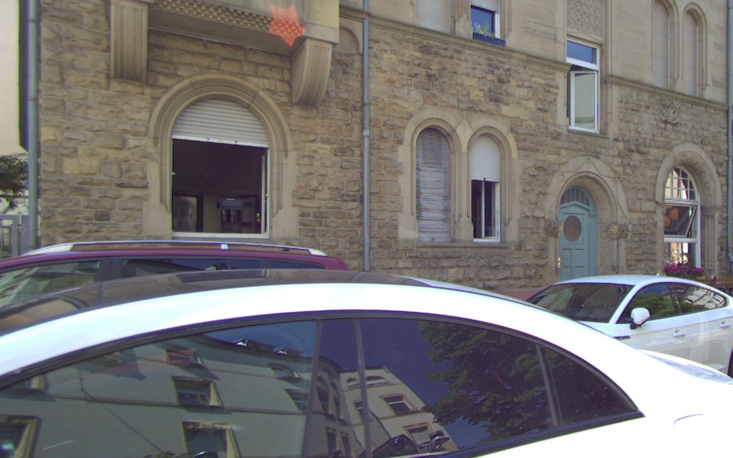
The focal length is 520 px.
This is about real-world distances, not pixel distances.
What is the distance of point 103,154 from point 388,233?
14.2 feet

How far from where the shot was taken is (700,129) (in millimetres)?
12803

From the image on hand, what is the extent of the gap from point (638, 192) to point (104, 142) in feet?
35.4

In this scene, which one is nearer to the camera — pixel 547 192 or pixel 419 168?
pixel 419 168

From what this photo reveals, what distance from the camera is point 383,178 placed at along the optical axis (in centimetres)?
904

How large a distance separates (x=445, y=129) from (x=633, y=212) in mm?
5376

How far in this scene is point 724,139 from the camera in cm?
1316

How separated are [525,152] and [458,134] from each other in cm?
166

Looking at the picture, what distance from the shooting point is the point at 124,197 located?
24.6 feet

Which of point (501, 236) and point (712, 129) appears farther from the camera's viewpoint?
point (712, 129)

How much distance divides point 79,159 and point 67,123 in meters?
0.45

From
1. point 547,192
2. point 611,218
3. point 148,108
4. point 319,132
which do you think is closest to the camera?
point 148,108

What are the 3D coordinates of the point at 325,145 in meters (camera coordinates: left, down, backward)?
(0.63, -1.31, -8.66)

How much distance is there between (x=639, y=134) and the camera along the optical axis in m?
11.8

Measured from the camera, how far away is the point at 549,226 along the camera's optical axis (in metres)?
10.6

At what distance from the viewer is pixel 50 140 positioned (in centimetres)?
718

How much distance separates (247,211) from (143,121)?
5105mm

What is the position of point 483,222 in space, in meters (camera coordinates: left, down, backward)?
(-2.77, -0.15, -12.05)

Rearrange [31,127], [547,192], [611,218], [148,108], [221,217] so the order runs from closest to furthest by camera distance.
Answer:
[31,127] < [148,108] < [547,192] < [611,218] < [221,217]

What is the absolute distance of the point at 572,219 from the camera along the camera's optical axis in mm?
12972

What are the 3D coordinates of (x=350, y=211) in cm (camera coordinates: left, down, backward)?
(25, -28, -878)

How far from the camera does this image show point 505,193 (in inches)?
401

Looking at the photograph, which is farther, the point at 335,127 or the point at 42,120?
the point at 335,127
